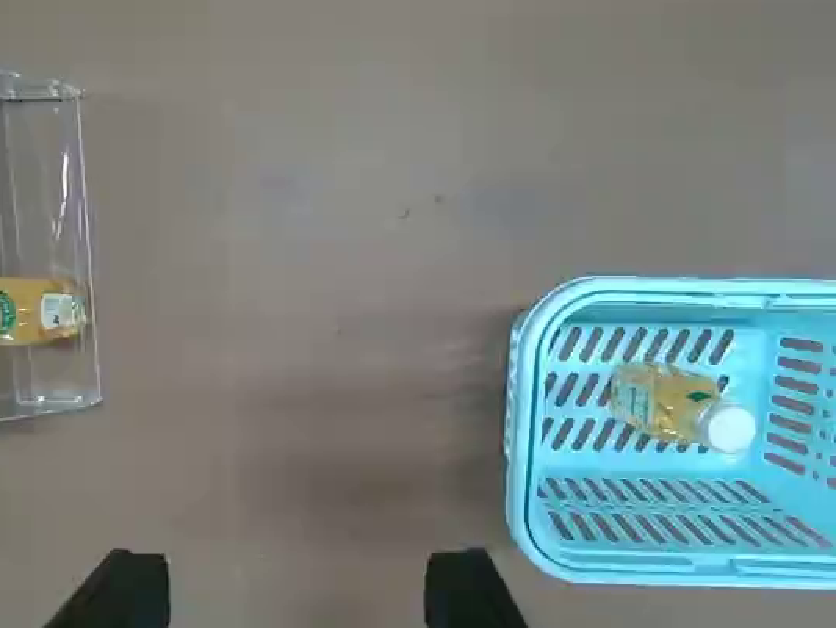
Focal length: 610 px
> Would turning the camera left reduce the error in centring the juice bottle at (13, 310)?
yes
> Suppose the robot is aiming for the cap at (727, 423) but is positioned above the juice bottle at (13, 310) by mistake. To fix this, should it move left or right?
right
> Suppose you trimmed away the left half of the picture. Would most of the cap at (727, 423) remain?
yes
